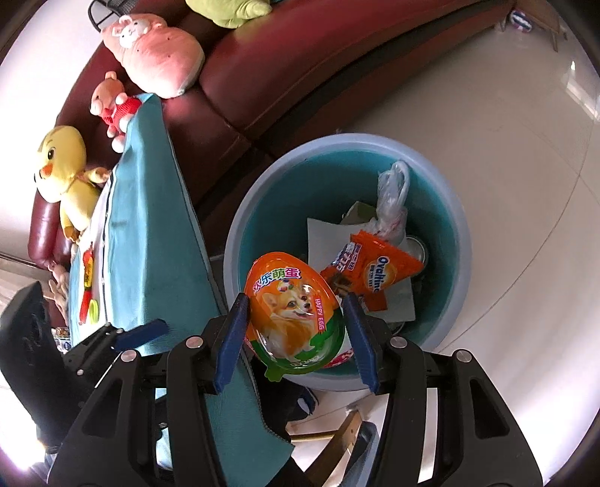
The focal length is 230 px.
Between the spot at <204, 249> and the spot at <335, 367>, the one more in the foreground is the spot at <335, 367>.
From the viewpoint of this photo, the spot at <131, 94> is 550 mm away.
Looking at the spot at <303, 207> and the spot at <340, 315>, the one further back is the spot at <303, 207>.
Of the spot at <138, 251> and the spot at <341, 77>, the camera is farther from the spot at <341, 77>.
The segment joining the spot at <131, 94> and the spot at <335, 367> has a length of 980 mm.
